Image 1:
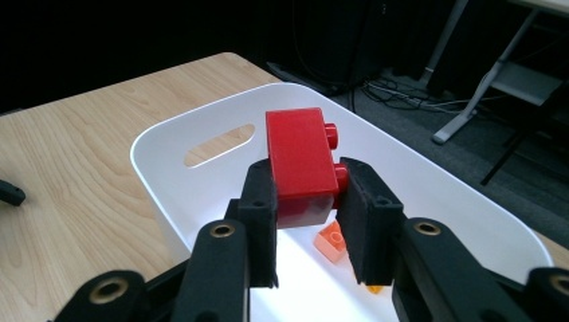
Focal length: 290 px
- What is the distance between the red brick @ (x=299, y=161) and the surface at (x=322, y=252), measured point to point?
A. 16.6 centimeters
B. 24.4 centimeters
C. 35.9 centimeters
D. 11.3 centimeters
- B
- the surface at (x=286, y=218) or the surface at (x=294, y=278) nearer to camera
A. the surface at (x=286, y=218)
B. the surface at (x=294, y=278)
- A
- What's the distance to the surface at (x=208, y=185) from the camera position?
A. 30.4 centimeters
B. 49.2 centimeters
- A
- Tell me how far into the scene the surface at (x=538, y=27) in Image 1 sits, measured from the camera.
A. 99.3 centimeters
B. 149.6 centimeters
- B
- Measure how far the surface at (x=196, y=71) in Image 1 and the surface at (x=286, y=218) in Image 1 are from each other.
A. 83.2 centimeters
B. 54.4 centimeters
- B
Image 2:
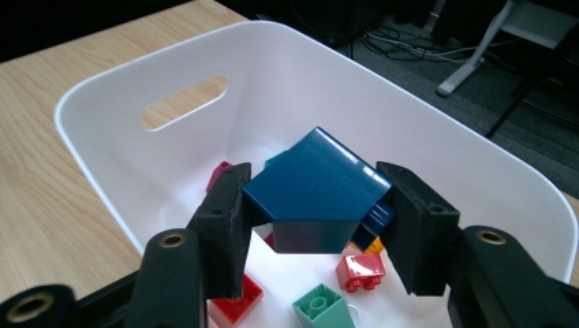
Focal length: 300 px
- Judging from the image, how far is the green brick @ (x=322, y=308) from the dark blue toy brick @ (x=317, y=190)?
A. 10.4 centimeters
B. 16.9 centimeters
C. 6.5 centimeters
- B
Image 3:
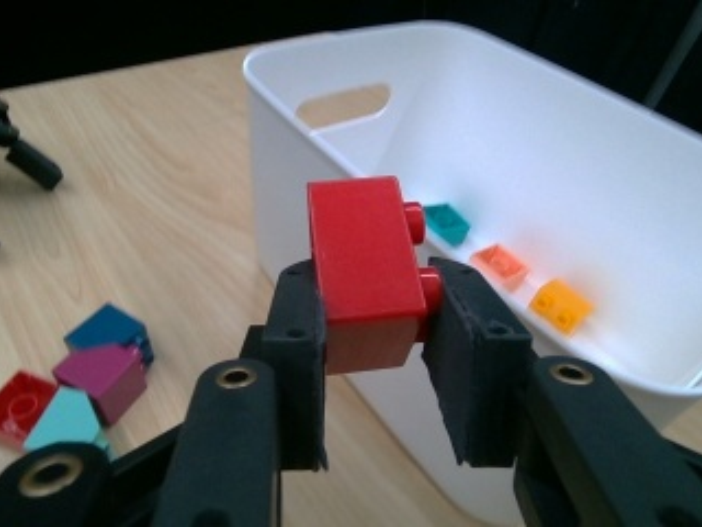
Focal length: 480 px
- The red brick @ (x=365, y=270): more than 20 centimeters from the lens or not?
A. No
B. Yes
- A
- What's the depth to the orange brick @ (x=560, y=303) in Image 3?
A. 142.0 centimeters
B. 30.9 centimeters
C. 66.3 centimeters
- B
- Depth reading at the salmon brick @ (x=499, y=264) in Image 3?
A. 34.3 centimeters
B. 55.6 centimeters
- A
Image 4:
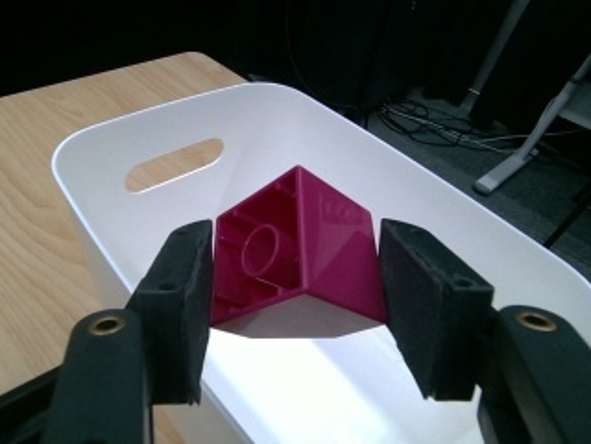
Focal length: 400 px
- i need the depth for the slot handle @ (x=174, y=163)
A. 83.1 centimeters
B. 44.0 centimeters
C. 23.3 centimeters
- B
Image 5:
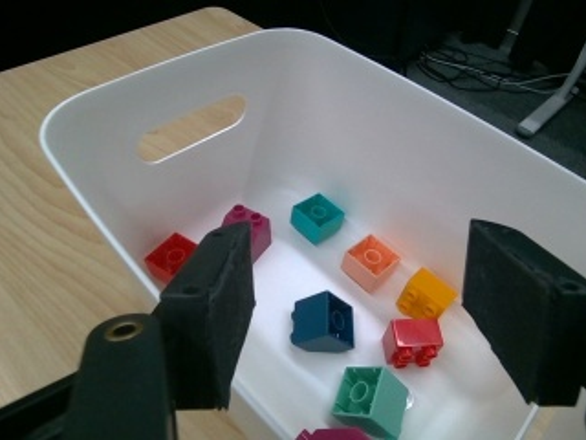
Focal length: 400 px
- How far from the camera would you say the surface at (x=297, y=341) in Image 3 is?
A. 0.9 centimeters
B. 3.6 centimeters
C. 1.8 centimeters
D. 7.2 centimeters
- D
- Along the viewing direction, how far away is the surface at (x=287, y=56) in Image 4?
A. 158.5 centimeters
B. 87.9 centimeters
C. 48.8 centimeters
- A
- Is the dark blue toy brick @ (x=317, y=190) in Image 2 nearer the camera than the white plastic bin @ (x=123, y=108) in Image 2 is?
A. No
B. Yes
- B
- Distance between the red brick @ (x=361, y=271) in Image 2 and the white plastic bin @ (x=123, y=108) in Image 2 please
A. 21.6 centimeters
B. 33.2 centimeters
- A
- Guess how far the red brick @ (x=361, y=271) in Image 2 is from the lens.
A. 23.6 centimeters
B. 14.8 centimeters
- A
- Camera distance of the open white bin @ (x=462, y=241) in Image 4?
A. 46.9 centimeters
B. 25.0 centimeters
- B
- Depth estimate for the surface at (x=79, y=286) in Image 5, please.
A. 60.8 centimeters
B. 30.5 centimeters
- B
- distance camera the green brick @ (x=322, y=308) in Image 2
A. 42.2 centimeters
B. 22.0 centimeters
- B
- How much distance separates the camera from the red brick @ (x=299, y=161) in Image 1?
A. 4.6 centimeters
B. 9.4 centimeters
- B
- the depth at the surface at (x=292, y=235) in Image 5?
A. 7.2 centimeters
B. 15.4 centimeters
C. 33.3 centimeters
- C
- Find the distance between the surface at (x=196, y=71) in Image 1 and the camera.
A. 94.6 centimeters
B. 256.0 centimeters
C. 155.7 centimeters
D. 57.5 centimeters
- D
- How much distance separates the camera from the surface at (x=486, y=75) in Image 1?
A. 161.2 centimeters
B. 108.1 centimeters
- A
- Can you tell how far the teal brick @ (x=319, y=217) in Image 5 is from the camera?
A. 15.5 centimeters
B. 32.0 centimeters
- B
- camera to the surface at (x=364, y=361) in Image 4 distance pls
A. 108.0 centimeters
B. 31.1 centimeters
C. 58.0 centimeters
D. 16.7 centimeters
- B
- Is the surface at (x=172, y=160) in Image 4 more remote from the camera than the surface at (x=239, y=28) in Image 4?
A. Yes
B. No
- B
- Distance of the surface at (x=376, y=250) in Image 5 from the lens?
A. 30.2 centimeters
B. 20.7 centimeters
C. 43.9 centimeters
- A
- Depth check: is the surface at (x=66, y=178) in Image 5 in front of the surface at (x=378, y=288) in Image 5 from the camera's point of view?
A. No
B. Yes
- B
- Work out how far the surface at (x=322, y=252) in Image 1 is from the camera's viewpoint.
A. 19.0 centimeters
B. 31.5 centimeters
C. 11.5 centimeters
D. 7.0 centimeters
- B
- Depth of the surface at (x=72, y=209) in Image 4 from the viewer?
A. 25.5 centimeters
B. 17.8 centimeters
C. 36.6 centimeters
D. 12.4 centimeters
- B
